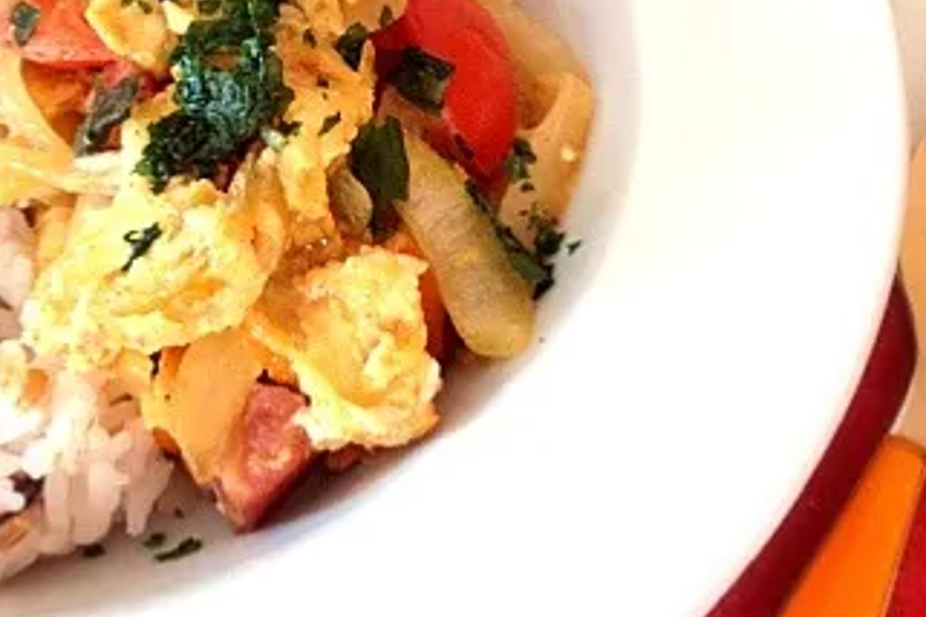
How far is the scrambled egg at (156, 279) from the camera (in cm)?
23.8
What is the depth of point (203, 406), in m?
0.249
